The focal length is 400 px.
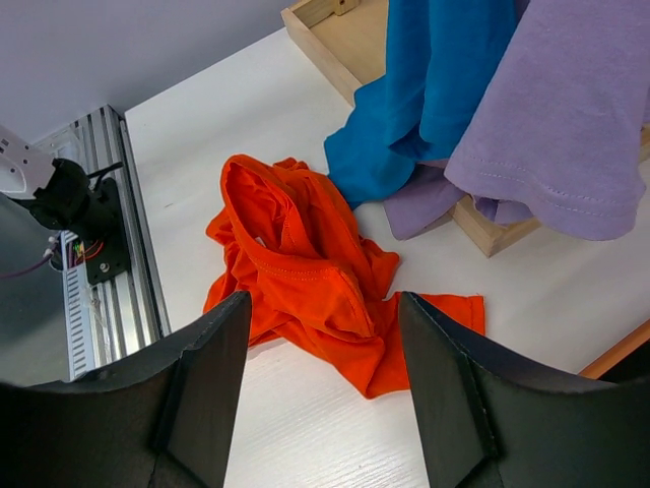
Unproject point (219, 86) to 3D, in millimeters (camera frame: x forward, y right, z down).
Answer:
(747, -206, -305)

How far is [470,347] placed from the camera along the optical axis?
9.0 cm

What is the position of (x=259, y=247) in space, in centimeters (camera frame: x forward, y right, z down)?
(44.2, -7.7, -0.1)

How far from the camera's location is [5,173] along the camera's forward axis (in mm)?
478

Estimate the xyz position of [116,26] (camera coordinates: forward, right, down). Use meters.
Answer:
(0.705, -0.382, -0.397)

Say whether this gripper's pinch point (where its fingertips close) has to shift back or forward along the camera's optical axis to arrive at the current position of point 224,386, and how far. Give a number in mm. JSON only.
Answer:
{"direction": "back", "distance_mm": 37}

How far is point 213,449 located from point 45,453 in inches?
2.41

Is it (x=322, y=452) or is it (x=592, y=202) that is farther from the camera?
(x=322, y=452)

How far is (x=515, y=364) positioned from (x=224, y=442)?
8.1 cm

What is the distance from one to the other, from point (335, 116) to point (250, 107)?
0.17m

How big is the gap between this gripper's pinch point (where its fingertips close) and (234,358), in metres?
0.04

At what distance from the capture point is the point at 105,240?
0.63 metres

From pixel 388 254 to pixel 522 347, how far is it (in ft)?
0.59

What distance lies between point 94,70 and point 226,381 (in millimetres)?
850

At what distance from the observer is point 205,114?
2.373 feet

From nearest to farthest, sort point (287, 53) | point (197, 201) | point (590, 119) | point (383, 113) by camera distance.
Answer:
point (590, 119) < point (383, 113) < point (197, 201) < point (287, 53)

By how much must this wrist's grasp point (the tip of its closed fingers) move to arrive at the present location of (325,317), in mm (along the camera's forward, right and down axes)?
(248, -2, 50)

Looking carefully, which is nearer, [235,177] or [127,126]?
[235,177]

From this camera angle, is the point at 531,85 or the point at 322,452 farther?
the point at 322,452

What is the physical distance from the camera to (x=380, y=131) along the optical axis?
0.53 m

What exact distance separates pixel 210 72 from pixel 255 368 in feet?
1.92

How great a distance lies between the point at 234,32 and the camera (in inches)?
31.22

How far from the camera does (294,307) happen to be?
0.43 m

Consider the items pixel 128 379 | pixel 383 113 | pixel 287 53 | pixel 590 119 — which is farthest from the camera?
pixel 287 53

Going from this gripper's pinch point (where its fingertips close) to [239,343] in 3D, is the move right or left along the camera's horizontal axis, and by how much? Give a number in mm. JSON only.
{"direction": "left", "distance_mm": 28}

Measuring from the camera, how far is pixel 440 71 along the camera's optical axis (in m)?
0.20

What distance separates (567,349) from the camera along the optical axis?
0.42 metres
